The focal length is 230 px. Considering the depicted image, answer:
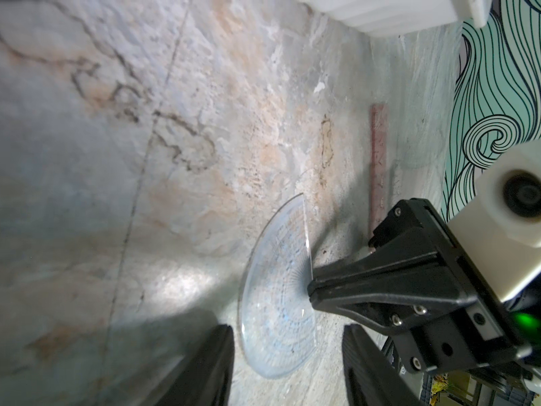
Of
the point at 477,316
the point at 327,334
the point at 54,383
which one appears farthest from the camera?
the point at 327,334

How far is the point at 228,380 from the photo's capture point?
0.296ft

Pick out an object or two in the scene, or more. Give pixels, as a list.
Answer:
- clear protractor [277,316]

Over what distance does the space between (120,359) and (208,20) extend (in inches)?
4.19

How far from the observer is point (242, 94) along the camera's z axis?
93 mm

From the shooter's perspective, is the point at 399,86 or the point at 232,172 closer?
the point at 232,172

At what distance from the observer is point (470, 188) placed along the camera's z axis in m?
0.538

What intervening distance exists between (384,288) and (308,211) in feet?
0.203

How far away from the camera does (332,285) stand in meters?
0.137

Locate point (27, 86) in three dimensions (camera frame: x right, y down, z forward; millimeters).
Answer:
(-53, -24, 54)

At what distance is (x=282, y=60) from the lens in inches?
4.14

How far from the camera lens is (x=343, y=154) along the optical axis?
0.511 ft

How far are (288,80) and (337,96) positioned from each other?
47mm

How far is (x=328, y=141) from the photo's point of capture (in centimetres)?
14.0

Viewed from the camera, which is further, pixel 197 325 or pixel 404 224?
pixel 404 224

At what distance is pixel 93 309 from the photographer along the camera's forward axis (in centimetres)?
6.7

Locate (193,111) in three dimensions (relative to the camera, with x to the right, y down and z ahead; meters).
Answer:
(-0.026, -0.029, 0.080)

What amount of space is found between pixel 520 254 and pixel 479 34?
601mm
